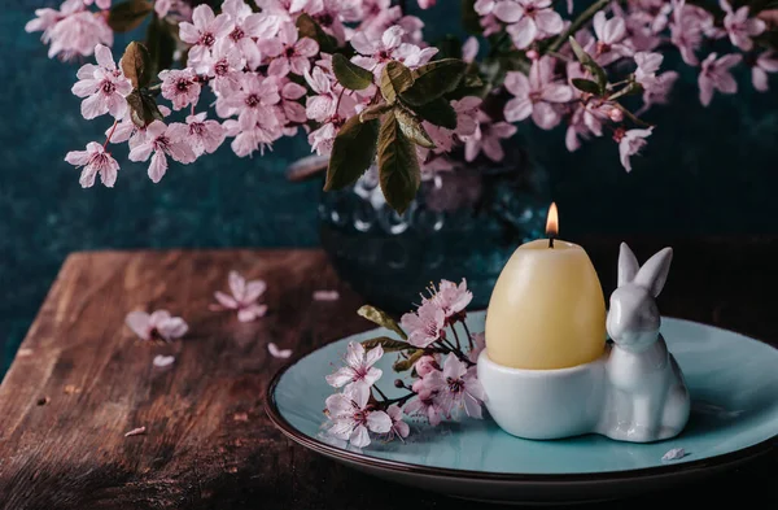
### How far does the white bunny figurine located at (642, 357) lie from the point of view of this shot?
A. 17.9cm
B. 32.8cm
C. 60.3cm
C. 60.3cm

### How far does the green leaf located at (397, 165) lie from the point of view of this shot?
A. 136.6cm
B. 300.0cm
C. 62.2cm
C. 62.2cm

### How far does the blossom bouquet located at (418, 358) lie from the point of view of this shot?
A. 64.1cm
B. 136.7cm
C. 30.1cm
A. 64.1cm

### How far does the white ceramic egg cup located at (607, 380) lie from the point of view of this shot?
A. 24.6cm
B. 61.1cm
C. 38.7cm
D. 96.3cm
B. 61.1cm

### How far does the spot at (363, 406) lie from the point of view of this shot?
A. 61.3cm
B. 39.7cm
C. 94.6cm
A. 61.3cm

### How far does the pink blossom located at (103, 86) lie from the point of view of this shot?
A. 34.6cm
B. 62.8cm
B. 62.8cm

